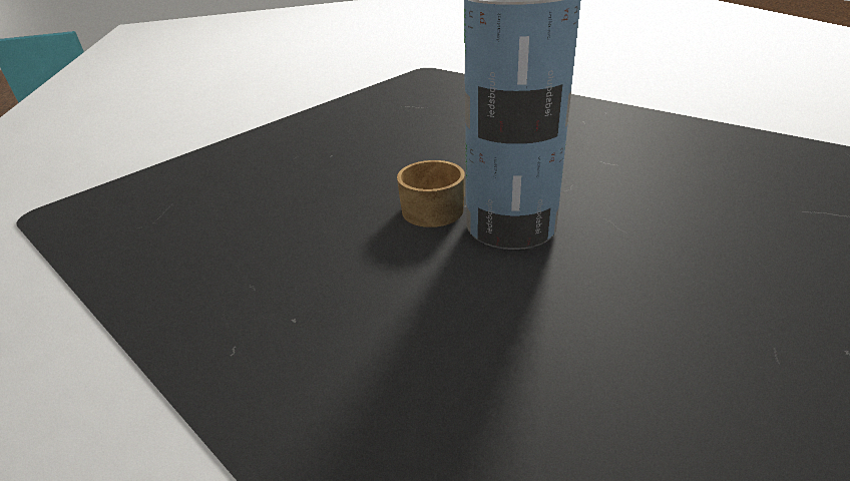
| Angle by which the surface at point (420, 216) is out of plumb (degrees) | 3 |
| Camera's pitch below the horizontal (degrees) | 34 |
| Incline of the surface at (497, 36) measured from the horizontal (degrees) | 90 |
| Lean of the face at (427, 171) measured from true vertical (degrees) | 2 |
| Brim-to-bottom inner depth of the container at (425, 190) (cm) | 2.0 |
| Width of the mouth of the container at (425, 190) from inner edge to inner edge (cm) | 3.7 |
